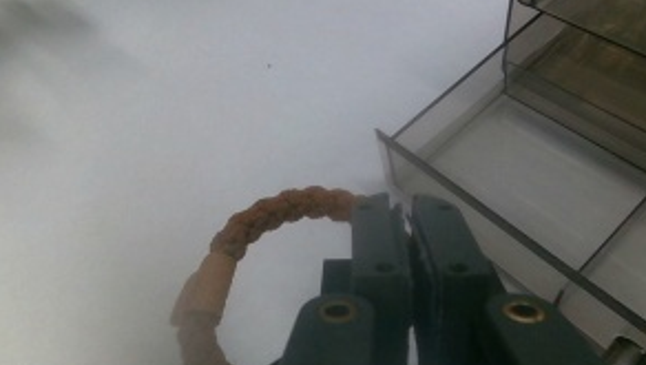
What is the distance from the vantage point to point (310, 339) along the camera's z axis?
0.063m

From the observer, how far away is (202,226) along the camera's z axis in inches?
7.72

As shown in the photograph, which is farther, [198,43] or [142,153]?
[198,43]

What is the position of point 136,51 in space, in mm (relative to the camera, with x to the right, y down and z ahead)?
(-104, -73, 280)

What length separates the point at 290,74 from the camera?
24.2 centimetres

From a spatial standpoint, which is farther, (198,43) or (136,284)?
(198,43)

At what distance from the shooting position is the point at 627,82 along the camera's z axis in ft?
0.627

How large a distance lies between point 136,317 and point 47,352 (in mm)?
33

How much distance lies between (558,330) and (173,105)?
220 mm

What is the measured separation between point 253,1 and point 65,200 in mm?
151

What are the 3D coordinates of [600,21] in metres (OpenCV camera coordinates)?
(0.094, -0.055, 0.157)

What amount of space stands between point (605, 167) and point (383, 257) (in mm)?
136

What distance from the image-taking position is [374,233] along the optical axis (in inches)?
3.41

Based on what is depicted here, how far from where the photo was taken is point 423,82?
0.219 m

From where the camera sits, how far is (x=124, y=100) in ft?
0.838

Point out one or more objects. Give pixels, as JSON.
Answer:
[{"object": "brown braided ring", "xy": [266, 213]}]

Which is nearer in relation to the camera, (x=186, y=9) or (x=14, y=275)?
(x=14, y=275)

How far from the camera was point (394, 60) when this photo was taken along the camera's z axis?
0.232m
